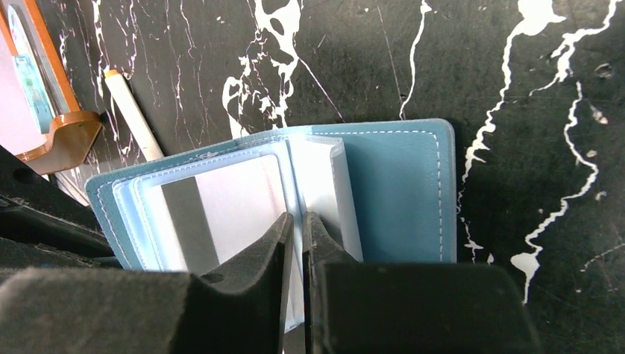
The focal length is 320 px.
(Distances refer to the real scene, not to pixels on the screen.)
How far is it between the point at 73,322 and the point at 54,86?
42.6 cm

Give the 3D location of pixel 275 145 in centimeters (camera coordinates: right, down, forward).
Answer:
(-1.6, -1.4, 14.2)

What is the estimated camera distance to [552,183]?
8.7 cm

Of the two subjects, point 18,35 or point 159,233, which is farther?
point 18,35

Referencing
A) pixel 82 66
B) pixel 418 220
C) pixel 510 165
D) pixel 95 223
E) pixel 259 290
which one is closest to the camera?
pixel 259 290

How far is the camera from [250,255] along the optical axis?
0.091m

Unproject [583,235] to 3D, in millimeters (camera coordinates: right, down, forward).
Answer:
(72, 16, 85)

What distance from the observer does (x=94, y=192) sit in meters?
0.122

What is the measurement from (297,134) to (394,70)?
52mm

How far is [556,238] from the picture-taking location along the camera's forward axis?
0.293ft

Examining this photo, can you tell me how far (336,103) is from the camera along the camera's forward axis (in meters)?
0.128

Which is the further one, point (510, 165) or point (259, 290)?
point (510, 165)

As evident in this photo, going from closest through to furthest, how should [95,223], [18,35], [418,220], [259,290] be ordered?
1. [259,290]
2. [418,220]
3. [95,223]
4. [18,35]

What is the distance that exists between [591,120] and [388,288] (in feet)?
0.261

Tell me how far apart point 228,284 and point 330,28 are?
97 mm

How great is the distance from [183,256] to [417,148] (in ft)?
0.351

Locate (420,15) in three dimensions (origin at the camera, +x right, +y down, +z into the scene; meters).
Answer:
(0.033, -0.049, 0.098)

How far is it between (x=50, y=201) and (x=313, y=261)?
126 millimetres

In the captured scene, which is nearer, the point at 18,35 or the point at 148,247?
the point at 148,247

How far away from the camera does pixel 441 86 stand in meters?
0.099

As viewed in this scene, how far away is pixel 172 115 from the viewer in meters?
0.224

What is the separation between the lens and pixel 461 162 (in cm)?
10.1

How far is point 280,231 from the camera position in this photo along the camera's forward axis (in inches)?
4.60
